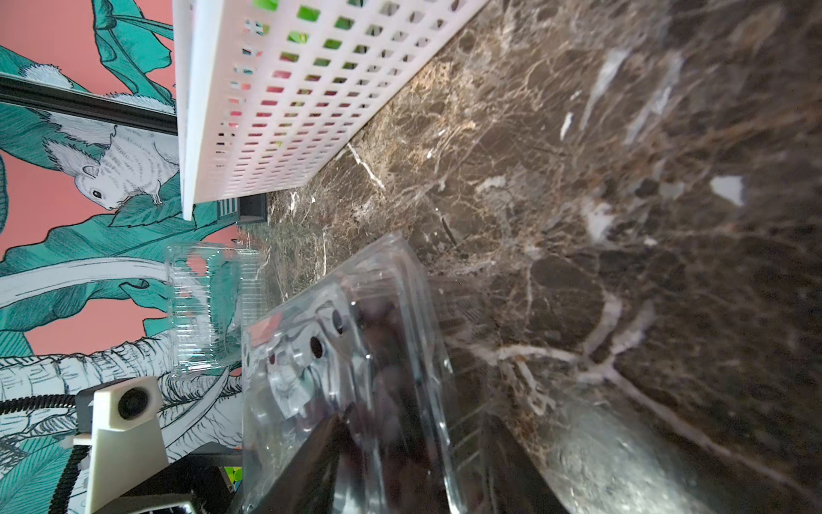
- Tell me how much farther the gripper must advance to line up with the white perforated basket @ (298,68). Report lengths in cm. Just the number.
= 7.8
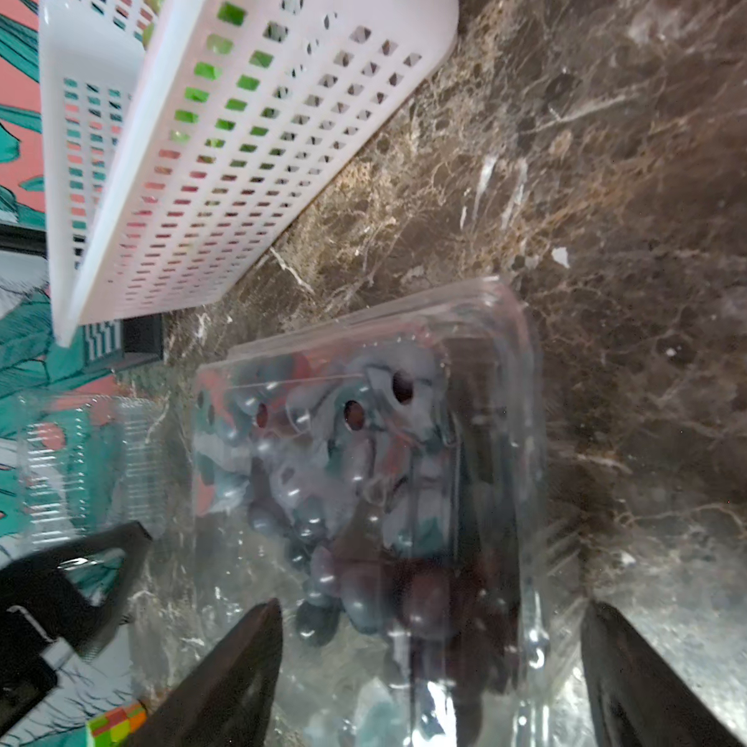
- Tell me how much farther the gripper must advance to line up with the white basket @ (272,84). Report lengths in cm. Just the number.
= 11.5
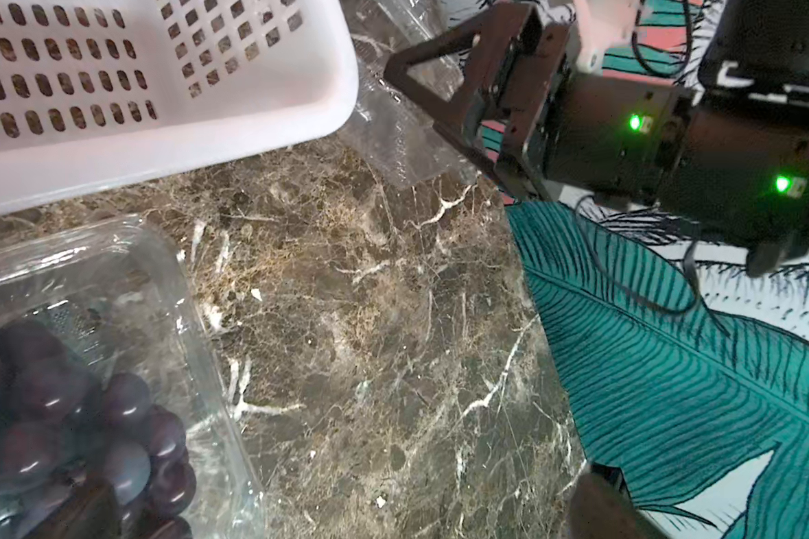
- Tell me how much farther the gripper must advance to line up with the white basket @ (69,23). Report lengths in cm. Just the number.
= 18.6
